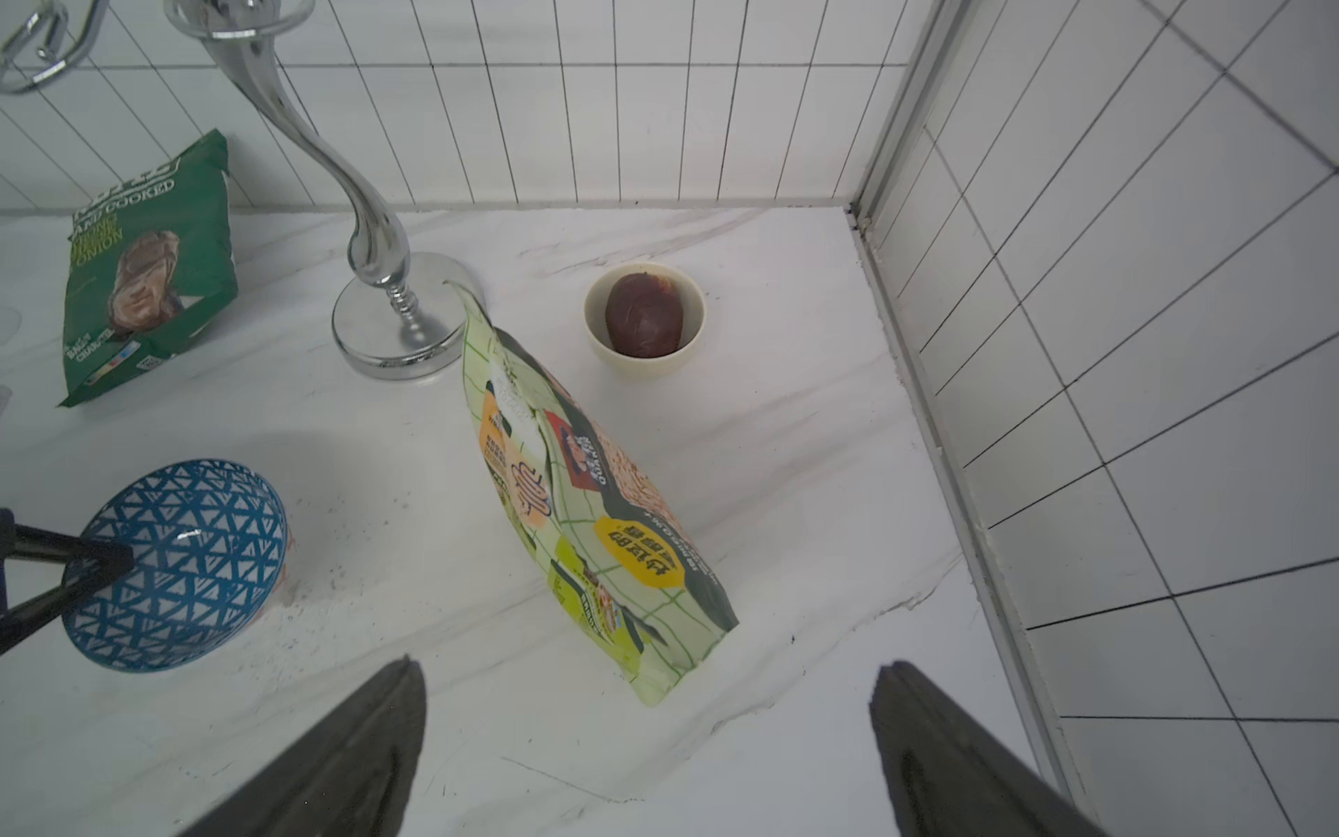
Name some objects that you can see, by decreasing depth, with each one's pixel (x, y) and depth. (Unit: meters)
silver metal stand: [402, 316]; 0.469 m
cream bowl: [692, 298]; 0.432 m
green snack bag: [151, 264]; 0.430 m
dark red fruit: [644, 312]; 0.409 m
green snack bag: [609, 547]; 0.194 m

